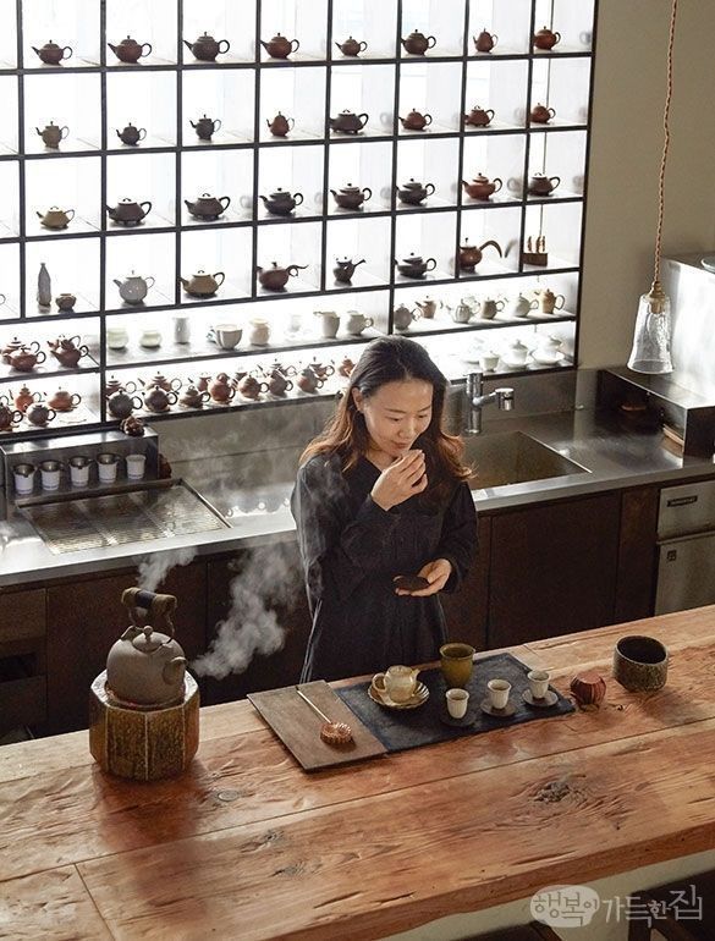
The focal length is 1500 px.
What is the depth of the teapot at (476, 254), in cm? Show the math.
Opposite edges: (457, 256), (502, 256)
Physical span ≈ 17.2 cm
Span in pixels = 502 − 457 = 45 px
Depth = focal length × physical span / span in pixels = 1500 × 17.2 / 45 = 573.3 cm
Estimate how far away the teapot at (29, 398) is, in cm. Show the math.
Opposite edges: (35, 392), (21, 413)
Physical span ≈ 8.6 cm
Span in pixels = √((35 − 21)² + (413 − 392)²) = 25 px
Depth = focal length × physical span / span in pixels = 1500 × 8.6 / 25 = 516.0 cm
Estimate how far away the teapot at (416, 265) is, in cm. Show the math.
Opposite edges: (396, 263), (435, 268)
Physical span ≈ 14.8 cm
Span in pixels = √((435 − 396)² + (268 − 263)²) = 39 px
Depth = focal length × physical span / span in pixels = 1500 × 14.8 / 39 = 569.2 cm
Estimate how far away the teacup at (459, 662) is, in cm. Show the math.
Opposite edges: (457, 642), (457, 688)
Physical span ≈ 10.9 cm
Span in pixels = 688 − 642 = 46 px
Depth = focal length × physical span / span in pixels = 1500 × 10.9 / 46 = 355.4 cm
